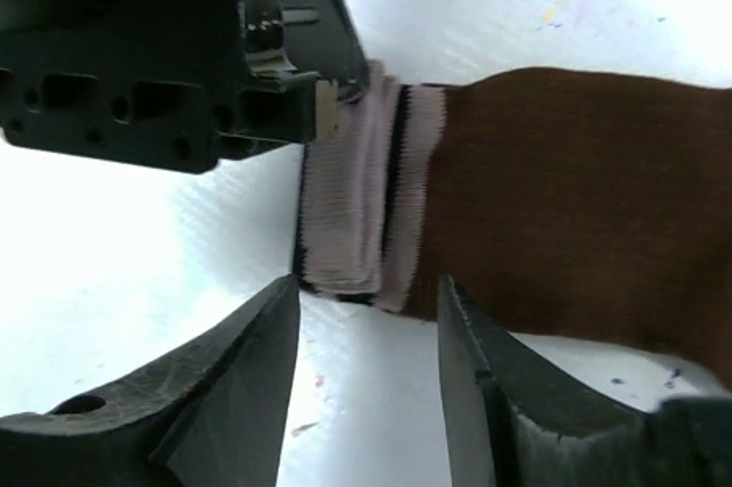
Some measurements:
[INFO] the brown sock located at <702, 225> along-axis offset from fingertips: 3.1 cm
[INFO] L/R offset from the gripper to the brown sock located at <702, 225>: right by 9.4 cm
